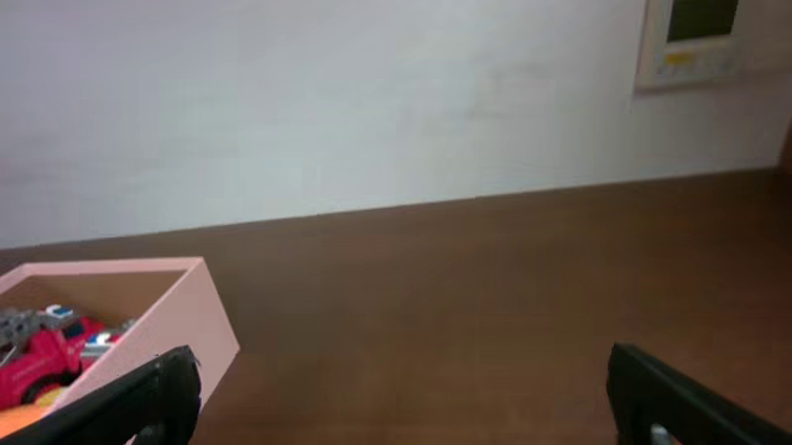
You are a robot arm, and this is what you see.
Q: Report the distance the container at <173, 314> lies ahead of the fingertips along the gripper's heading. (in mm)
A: Around 172 mm
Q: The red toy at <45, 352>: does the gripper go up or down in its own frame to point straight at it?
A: Down
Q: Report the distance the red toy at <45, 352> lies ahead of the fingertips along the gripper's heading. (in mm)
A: Around 179 mm
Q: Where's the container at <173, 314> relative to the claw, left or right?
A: Left
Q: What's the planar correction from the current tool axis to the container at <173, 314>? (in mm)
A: 166 mm left, then 118 mm down
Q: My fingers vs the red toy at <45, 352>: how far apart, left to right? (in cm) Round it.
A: 29 cm left
